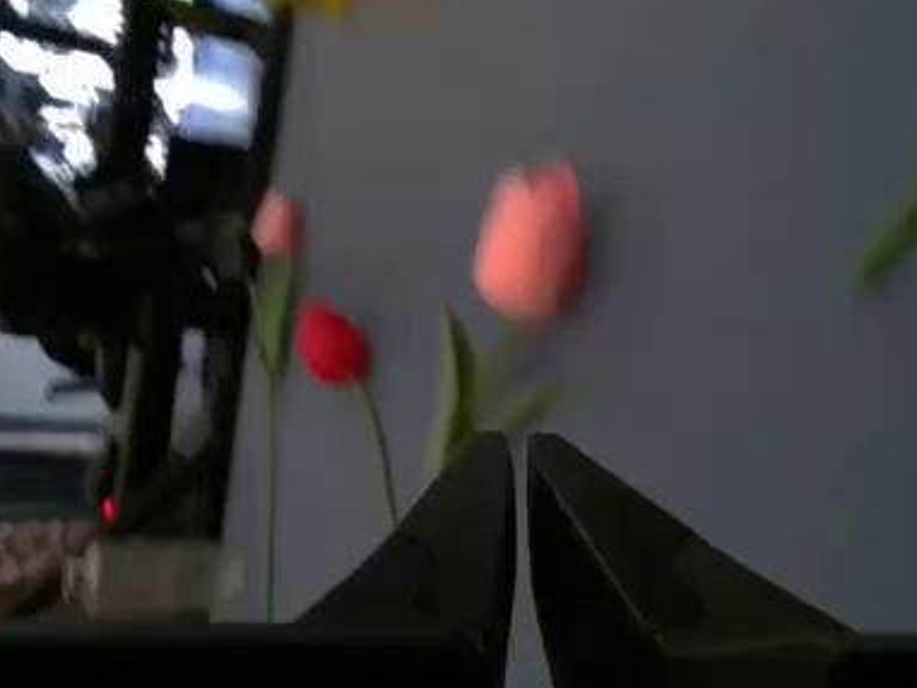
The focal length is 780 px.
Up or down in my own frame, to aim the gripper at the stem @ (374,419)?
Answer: Down
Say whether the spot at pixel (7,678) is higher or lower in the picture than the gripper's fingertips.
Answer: Lower
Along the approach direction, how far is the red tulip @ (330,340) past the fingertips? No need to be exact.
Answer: 30 centimeters
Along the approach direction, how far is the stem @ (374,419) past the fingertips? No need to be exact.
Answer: 28 centimeters
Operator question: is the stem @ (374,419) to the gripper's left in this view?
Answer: Yes
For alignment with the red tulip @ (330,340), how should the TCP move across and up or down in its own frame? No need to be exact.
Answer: 7 centimeters left and 10 centimeters down
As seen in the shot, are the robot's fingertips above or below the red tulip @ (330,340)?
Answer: Below
